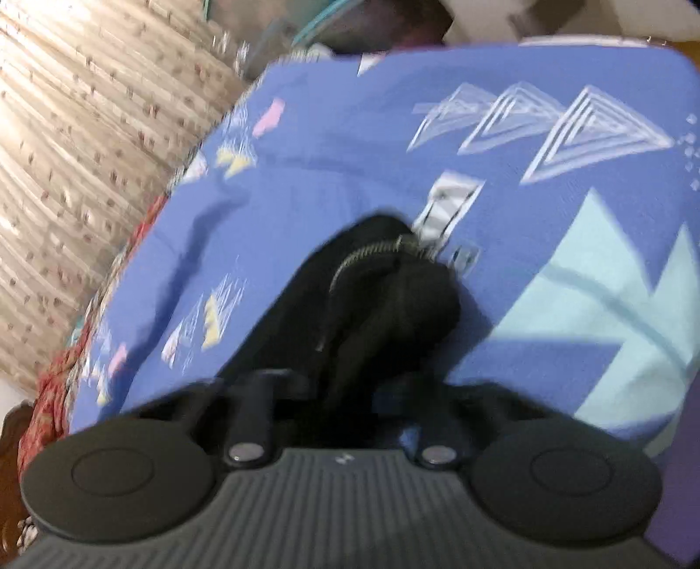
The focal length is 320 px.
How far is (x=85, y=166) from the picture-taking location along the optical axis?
1026 millimetres

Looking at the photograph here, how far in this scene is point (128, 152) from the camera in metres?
1.10

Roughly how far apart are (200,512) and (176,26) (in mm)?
1562

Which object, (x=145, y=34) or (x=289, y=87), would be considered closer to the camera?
(x=289, y=87)

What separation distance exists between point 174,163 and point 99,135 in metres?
0.40

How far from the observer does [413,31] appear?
1.330 feet

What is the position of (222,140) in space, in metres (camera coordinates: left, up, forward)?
(0.239, 0.279, 0.574)

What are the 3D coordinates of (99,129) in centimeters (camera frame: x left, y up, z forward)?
(103.7, 64.7, 98.8)

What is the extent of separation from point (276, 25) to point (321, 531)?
1.08 metres

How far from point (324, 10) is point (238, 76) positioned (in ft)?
2.90

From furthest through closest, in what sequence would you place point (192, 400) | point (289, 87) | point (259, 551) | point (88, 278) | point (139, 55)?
point (88, 278)
point (139, 55)
point (289, 87)
point (192, 400)
point (259, 551)

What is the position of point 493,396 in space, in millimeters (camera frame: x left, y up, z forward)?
(-40, -31, 75)

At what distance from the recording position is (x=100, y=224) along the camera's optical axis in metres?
1.17

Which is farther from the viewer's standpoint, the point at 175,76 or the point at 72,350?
the point at 175,76

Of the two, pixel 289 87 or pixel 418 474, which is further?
pixel 289 87

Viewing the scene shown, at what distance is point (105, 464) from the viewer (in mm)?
42

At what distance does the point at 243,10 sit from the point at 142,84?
0.52 m

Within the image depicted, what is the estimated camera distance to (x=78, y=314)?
111.2cm

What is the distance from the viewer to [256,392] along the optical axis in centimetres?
8.0

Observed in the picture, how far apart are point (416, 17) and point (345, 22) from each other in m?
0.14

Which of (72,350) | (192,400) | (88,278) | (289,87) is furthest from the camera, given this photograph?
(88,278)

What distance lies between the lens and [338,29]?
0.48m

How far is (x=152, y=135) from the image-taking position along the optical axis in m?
1.12
